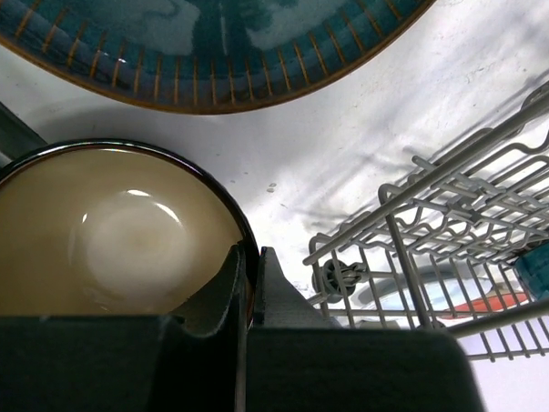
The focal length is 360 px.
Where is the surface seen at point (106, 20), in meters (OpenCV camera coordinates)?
(-0.048, -0.053, 0.102)

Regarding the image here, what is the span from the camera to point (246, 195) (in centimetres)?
20.2

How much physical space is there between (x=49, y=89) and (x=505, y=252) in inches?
14.87

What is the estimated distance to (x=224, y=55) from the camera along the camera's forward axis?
0.117 meters

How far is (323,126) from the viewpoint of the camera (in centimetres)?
16.3

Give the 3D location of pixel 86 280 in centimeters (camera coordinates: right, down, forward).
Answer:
(-9.6, 3.8, 18.0)

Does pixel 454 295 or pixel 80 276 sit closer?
pixel 80 276

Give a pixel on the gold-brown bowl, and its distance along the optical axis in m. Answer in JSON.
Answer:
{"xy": [108, 230], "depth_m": 0.179}

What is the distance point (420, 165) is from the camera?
0.188 metres

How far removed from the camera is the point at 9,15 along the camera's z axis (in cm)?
9.3

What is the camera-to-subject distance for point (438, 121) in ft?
0.558

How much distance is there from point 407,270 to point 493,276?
1.100ft

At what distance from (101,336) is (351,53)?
110mm

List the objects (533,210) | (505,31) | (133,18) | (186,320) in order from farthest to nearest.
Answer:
(533,210) > (505,31) > (133,18) > (186,320)

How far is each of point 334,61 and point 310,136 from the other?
0.053 m

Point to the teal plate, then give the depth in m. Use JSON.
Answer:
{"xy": [208, 35], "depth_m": 0.111}

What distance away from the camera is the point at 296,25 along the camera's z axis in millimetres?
111

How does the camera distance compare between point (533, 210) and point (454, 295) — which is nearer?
point (533, 210)

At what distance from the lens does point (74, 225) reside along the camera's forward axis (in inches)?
6.72
